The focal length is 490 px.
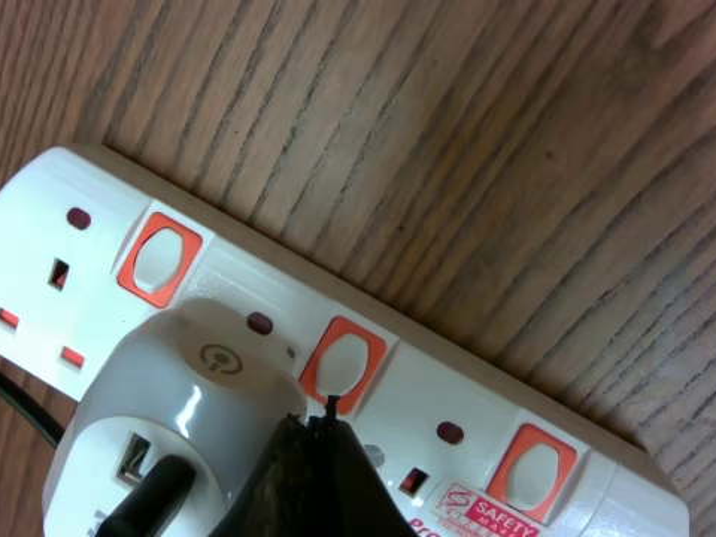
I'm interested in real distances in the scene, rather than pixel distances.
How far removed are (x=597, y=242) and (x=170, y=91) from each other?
0.123 metres

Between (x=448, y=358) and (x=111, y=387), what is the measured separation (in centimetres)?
8.0

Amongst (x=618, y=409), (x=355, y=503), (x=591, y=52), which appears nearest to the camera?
(x=355, y=503)

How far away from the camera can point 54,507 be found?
0.101 m

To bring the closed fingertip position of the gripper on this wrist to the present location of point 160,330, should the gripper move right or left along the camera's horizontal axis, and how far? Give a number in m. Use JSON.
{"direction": "left", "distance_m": 0.035}

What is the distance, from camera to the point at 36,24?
0.436ft

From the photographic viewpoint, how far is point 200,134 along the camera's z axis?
135mm

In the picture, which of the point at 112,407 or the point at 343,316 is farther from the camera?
the point at 343,316

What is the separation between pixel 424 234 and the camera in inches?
5.31

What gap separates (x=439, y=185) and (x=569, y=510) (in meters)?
0.088

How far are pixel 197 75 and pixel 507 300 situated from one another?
4.19 inches

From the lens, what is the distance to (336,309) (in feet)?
0.403

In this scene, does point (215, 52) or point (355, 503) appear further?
point (215, 52)

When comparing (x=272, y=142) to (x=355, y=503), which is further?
(x=272, y=142)

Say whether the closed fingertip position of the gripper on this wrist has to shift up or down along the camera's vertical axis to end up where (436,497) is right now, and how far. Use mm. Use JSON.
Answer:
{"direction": "down", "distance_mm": 25}

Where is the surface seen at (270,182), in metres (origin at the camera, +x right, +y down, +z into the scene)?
(-0.025, -0.024, 0.136)

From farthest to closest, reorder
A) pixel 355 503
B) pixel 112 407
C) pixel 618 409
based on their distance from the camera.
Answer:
1. pixel 618 409
2. pixel 112 407
3. pixel 355 503

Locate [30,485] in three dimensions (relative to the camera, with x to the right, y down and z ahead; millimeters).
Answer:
(-130, 86, 181)

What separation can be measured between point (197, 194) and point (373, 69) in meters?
0.061

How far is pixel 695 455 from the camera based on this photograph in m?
0.142

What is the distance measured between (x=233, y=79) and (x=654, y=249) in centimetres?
11.9

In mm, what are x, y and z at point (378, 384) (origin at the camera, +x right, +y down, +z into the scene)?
(5, 29, 123)

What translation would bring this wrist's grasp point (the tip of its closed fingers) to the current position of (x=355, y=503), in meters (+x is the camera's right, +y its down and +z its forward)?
(0.007, -0.005, -0.034)

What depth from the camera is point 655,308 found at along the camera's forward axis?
0.132 m

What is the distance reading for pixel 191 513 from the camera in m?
0.094

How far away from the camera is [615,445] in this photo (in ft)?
0.438

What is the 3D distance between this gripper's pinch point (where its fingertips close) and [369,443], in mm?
34
